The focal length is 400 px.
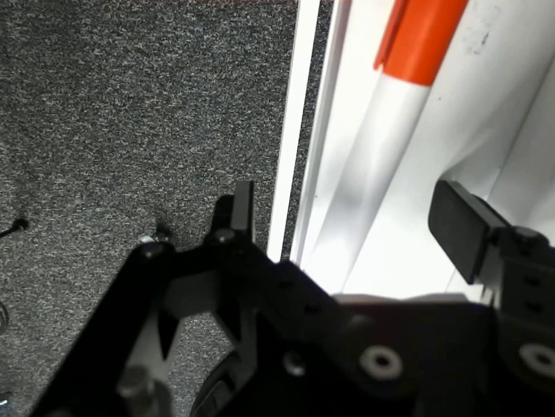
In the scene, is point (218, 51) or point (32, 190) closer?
point (218, 51)

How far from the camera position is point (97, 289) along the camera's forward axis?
99.7 centimetres

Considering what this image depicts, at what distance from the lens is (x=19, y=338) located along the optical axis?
1062mm

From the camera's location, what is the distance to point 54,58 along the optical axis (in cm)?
71.0

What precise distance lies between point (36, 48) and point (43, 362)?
0.87 meters

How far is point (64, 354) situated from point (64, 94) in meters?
0.75

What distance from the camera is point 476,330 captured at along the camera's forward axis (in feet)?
0.29

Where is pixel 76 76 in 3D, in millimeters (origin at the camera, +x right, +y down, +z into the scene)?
(-372, -245, 729)

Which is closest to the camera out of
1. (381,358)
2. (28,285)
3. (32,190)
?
(381,358)

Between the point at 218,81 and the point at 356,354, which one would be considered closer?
the point at 356,354

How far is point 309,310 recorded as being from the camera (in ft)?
0.30

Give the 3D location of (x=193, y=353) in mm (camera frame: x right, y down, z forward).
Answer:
(-248, 425, 1165)

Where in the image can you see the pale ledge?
(479,105)

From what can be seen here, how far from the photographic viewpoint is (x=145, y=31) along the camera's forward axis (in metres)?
0.70

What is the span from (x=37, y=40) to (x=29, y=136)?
0.19m

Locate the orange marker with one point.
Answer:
(393, 110)

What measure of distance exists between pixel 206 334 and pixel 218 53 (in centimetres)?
76.4

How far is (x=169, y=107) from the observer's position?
77.6 centimetres

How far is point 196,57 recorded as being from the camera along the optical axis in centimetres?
73.1
